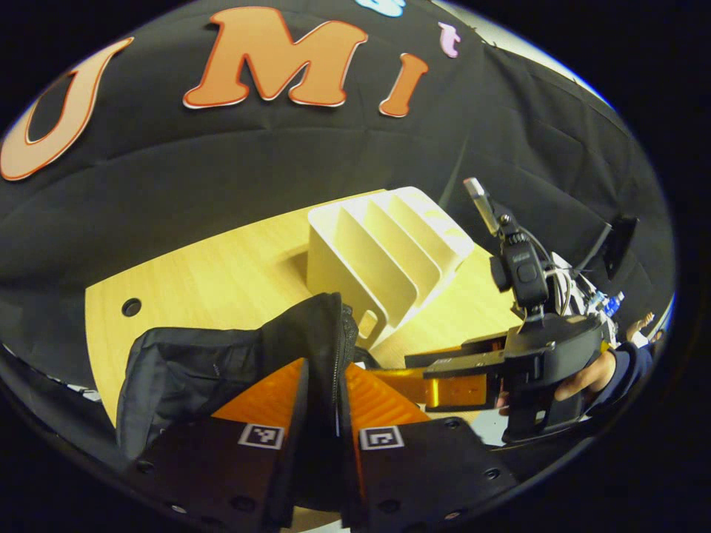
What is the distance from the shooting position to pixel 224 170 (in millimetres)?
436

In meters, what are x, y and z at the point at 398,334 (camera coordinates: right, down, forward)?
(0.096, 0.164, 0.481)

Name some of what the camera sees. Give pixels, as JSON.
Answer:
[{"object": "toothed zip", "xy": [338, 356]}]

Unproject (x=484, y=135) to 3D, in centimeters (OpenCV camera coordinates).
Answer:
(59.6, -64.1, 77.7)

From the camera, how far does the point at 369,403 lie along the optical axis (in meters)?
0.083

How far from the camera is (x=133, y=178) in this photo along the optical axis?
277 mm

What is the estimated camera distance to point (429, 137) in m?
0.816

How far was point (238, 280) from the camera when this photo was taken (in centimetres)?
48.7

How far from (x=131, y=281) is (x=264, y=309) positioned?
0.376m

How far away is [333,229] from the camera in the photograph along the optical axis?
0.469 metres

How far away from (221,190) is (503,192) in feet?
3.886

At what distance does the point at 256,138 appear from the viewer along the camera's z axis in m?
0.420

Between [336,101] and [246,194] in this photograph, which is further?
[246,194]

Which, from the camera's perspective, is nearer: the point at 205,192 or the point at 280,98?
the point at 280,98

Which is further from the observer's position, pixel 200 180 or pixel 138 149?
pixel 200 180

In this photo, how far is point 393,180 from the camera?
914 millimetres

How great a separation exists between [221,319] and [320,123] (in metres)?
0.572

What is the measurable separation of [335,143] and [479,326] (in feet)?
2.250
